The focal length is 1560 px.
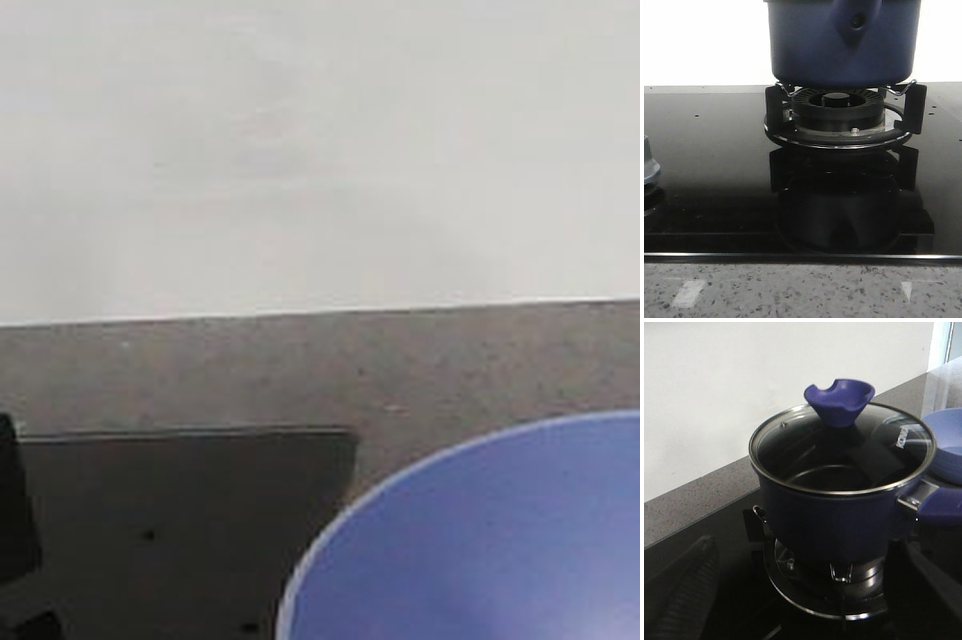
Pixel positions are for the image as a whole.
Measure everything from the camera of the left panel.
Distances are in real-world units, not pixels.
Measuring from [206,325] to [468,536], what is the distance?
258 millimetres

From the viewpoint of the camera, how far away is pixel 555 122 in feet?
1.92

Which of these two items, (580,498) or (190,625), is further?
(190,625)

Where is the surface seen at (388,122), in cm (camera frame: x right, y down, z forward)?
(2.6, -7.4, 59.1)

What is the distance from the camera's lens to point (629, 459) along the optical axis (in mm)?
399

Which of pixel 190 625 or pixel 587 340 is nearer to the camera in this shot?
pixel 190 625

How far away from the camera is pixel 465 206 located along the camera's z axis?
603mm

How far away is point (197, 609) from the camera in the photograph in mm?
446

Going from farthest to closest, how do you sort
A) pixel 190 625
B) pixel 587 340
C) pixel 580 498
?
pixel 587 340 > pixel 190 625 > pixel 580 498

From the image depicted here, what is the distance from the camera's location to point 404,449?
0.52m

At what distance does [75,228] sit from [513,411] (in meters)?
0.20

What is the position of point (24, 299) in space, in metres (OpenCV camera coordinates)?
(-0.116, -0.008, 0.642)

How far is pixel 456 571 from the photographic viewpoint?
38.4 cm

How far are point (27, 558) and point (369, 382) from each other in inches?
6.07

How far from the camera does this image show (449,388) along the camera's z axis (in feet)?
1.81

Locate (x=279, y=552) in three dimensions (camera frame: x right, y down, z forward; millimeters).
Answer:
(-12, 68, 465)

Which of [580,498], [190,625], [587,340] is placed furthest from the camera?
[587,340]

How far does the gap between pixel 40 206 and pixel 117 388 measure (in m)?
0.08

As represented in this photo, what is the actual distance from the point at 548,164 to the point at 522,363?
8.2cm

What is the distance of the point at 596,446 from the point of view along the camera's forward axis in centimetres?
40.2

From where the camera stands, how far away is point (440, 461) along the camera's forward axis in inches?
14.87

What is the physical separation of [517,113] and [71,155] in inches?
6.63
